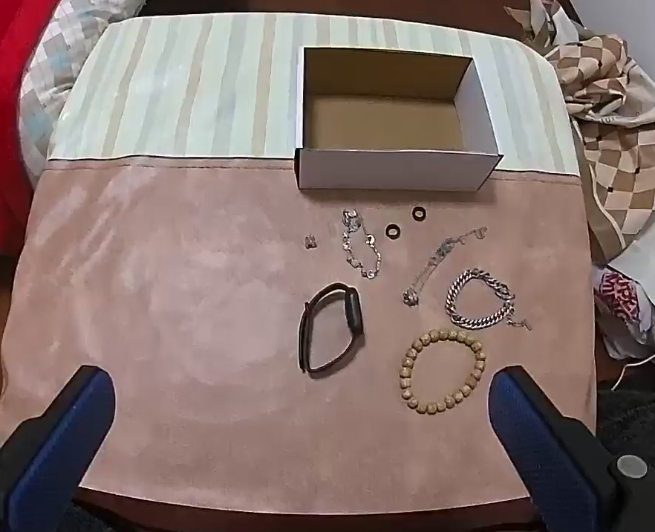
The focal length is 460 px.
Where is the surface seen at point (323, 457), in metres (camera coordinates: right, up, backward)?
(-0.002, -0.157, -0.351)

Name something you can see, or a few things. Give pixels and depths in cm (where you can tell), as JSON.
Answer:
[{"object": "table cloth", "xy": [161, 328], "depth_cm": 37.5}, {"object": "chunky silver chain bracelet", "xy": [482, 299]}, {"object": "empty open white box", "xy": [395, 169], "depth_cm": 39.4}, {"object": "wooden bead bracelet", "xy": [442, 372]}, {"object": "black wristband", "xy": [332, 328], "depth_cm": 38.7}]

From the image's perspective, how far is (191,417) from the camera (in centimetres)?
35.3

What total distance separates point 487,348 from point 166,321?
285mm

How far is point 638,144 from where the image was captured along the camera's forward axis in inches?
29.22

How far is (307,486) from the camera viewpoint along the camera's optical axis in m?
0.34

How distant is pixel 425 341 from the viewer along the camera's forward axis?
384 millimetres

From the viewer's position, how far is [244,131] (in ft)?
1.45

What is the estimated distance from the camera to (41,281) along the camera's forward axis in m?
0.38

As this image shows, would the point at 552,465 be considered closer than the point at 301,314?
Yes

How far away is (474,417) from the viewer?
0.37 meters

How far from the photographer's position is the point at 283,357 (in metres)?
0.38

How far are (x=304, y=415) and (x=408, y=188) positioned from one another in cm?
23.0

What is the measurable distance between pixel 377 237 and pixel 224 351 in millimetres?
170

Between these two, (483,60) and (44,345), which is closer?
(44,345)

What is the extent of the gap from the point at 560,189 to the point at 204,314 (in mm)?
387

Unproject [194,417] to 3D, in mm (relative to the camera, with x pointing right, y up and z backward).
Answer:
(-108, -128, -353)

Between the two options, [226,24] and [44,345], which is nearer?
[44,345]
